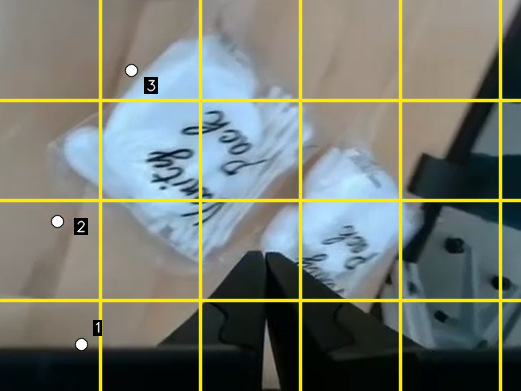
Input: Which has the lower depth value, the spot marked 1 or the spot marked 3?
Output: The spot marked 3
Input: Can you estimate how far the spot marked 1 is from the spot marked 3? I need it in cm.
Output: 13.9cm
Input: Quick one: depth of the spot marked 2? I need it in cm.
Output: 17.5cm
